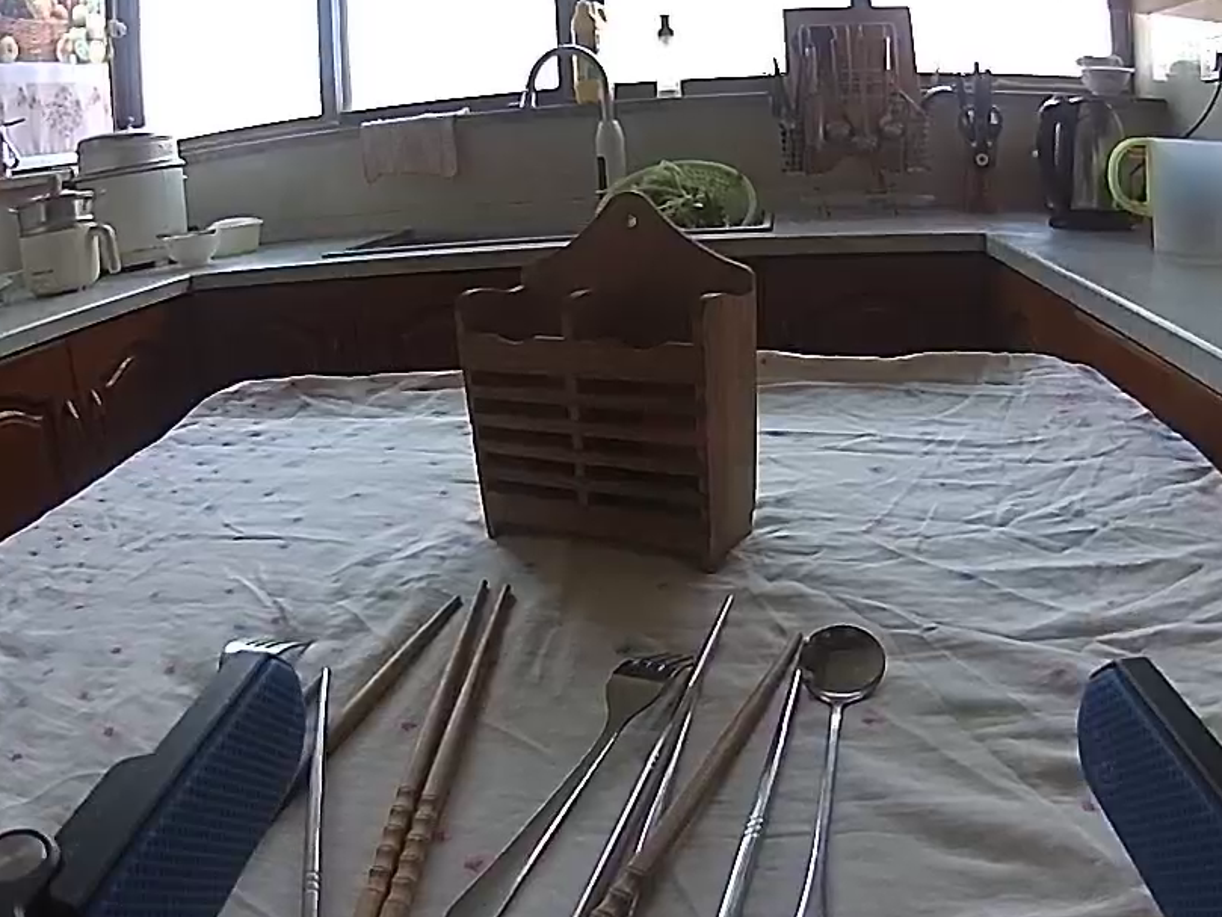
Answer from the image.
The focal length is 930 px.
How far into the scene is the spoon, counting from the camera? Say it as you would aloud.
Thirty-seven centimetres
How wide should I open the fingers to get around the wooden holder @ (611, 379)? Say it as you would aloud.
Sixteen centimetres
